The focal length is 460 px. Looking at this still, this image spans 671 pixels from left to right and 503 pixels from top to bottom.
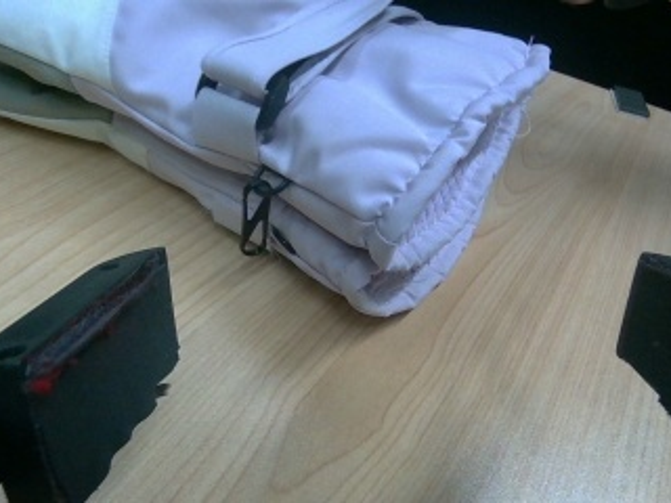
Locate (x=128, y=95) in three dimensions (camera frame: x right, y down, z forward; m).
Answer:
(-0.078, -0.059, 0.175)

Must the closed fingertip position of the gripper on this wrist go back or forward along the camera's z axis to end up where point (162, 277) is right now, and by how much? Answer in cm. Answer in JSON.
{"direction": "back", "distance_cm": 3.3}

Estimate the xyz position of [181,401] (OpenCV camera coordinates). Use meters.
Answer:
(-0.043, 0.042, 0.128)

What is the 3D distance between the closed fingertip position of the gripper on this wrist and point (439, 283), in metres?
0.06

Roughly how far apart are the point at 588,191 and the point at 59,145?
258 mm

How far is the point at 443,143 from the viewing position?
0.13m

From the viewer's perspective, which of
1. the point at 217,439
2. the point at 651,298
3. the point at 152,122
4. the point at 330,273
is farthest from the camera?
the point at 152,122

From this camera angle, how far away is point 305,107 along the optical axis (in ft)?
0.47

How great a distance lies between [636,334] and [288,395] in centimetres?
9.0

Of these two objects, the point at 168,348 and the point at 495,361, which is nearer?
the point at 168,348

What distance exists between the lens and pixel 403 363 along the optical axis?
0.474 ft

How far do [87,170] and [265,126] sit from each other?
0.10m

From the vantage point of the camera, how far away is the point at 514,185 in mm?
229

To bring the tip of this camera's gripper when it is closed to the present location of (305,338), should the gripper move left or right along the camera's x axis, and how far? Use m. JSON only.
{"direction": "left", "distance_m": 0.024}

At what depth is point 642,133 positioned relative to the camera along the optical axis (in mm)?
288

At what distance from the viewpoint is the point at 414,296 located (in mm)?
158

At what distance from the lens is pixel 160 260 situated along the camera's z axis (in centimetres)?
8.0

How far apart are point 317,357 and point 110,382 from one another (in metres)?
0.08

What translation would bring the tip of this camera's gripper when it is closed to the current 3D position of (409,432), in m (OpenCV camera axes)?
(0.007, 0.044, 0.014)

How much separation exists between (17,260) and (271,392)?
101 mm

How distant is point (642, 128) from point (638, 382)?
0.707 ft

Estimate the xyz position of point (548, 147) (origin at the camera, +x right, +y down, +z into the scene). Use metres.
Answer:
(0.125, -0.061, 0.261)

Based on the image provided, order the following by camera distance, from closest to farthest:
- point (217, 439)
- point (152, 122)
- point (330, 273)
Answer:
1. point (217, 439)
2. point (330, 273)
3. point (152, 122)

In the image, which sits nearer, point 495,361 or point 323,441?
point 323,441

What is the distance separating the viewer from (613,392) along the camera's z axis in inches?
5.66

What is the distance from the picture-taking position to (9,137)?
0.21 metres

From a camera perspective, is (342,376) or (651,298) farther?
(342,376)
